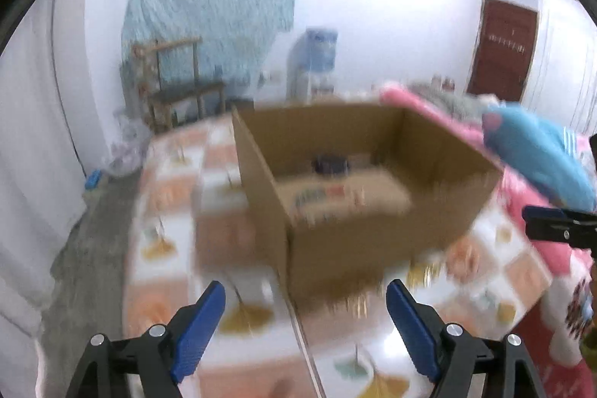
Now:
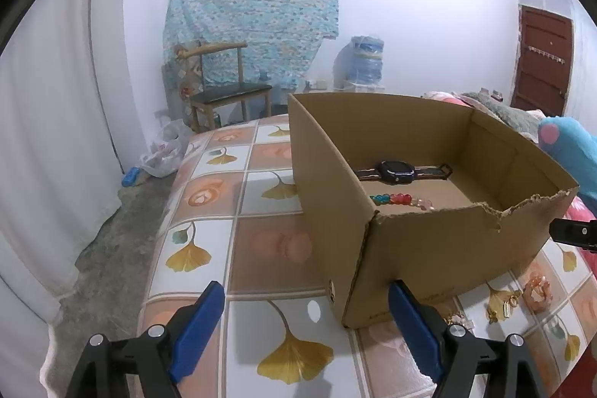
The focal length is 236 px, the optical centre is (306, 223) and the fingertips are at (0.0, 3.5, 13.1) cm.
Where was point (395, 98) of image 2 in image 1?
[328, 107]
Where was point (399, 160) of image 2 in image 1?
[335, 156]
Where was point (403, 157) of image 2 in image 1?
[339, 152]
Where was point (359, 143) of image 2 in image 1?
[297, 145]
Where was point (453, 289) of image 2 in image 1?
[379, 264]
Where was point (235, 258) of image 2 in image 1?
[197, 250]
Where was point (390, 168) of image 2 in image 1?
[325, 165]
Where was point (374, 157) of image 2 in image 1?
[311, 155]
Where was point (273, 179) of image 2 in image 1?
[225, 177]
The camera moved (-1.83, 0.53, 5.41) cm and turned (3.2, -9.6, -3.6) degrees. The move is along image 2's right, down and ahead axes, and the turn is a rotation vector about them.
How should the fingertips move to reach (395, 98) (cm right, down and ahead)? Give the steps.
In image 1: (328, 107)
Lens distortion: too large to triangulate
Depth by eye ≈ 25.1 cm
Right of the camera ≈ 11.2 cm
Down from the camera ≈ -15.8 cm
From the fingertips = (right, down, depth) - fingertips = (11.2, -15.8, 25.1) - (0.0, 3.5, 13.1) = (11.2, -19.3, 12.0) cm
If I closed now, would that point be between the fingertips? no
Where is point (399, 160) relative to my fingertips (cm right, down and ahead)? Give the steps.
In image 1: (335, 156)
Lens distortion: too large to triangulate
Depth by eye ≈ 31.4 cm
Right of the camera ≈ 13.5 cm
Down from the camera ≈ -9.2 cm
From the fingertips = (right, down, depth) - fingertips = (13.5, -9.2, 31.4) - (0.0, 3.5, 13.1) = (13.5, -12.7, 18.3) cm
If I closed now, would that point be between the fingertips? no
